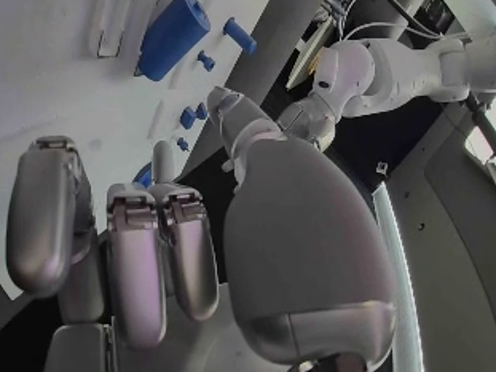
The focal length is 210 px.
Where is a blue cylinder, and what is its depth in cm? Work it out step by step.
Location: (182, 23)
Opposite edges: (155, 21), (187, 52)
Apparent span = √((187 - 155)² + (52 - 21)²) = 45 px
True span ≈ 3.1 cm
Distance from the camera = focal length × true span / apparent span = 210 × 3.1 / 45 = 14.5 cm
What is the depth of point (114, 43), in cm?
13.3
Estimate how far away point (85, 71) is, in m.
0.14
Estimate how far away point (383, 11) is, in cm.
107.0
